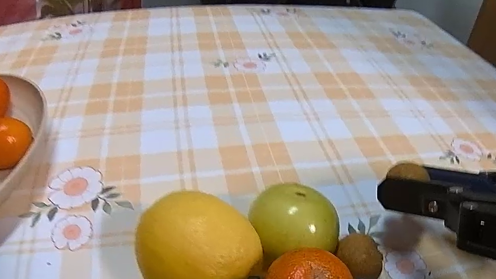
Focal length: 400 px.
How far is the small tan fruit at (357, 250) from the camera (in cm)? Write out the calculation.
Real size ~ 2.8 cm
Opposite edges: (346, 236), (377, 277)
Size in the image = sqrt((377 - 346)**2 + (277 - 236)**2) = 51 px
Distance = focal length * real size / size in the image = 400 * 2.8 / 51 = 22.0 cm
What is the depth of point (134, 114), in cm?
29.4
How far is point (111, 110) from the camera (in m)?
0.293
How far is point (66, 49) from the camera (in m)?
0.357
